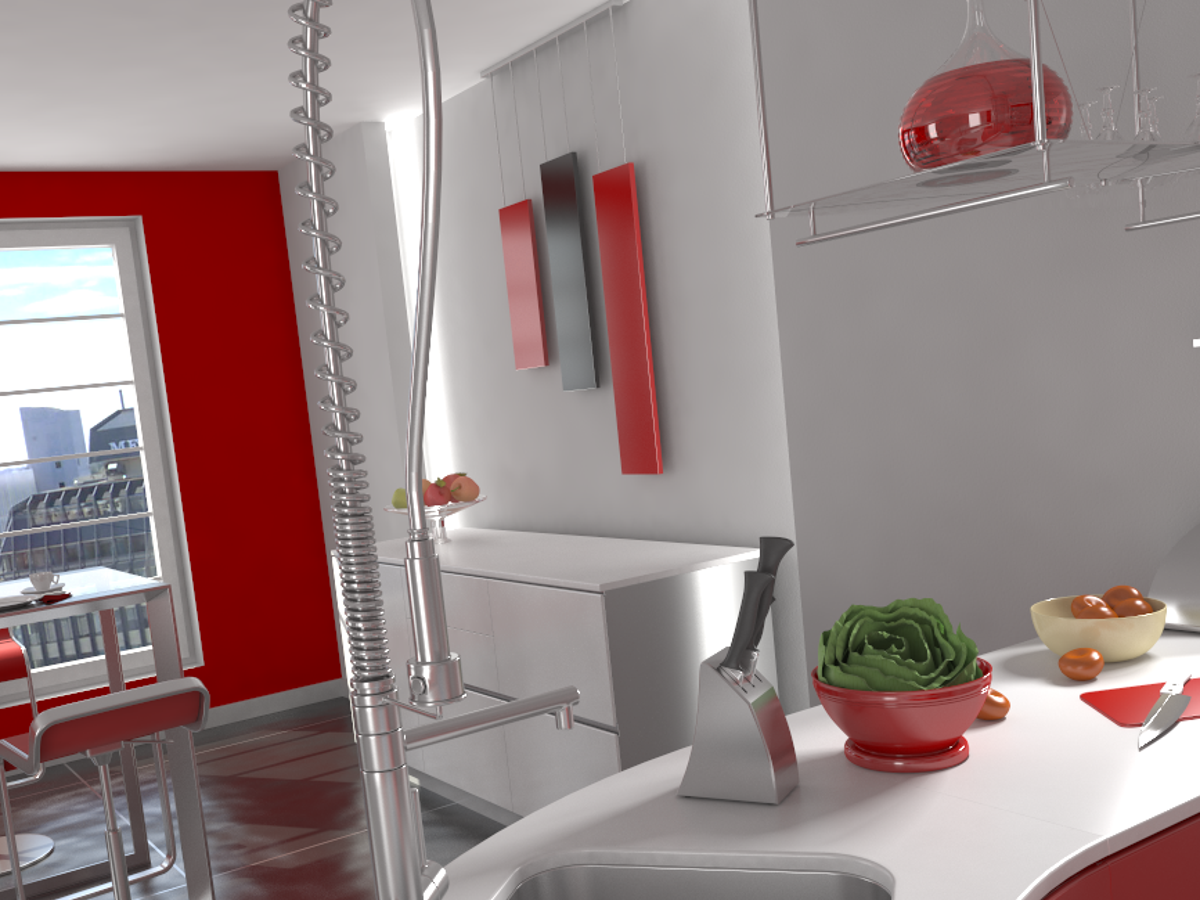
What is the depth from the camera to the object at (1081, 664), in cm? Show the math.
Opposite edges: (1058, 663), (1104, 663)
Real size across the line of sight ≈ 7.1 cm
Size in the image = 1104 - 1058 = 46 px
Focal length ≈ 1230 px
Distance = focal length × real size / size in the image = 1230 × 7.1 / 46 = 189.8 cm
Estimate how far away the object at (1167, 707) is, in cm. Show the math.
Opposite edges: (1183, 674), (1141, 750)
Real size across the line of sight ≈ 12.0 cm
Size in the image = √((1183 - 1141)² + (750 - 674)²) = 87 px
Distance = focal length × real size / size in the image = 1230 × 12.0 / 87 = 169.7 cm
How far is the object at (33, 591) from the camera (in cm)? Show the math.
Opposite edges: (19, 591), (65, 588)
Real size across the line of sight ≈ 13.1 cm
Size in the image = √((65 - 19)² + (591 - 588)²) = 46 px
Distance = focal length × real size / size in the image = 1230 × 13.1 / 46 = 350.3 cm
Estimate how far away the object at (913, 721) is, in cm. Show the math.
Opposite edges: (814, 688), (992, 678)
Real size across the line of sight ≈ 23.8 cm
Size in the image = √((992 - 814)² + (688 - 678)²) = 178 px
Distance = focal length × real size / size in the image = 1230 × 23.8 / 178 = 164.5 cm
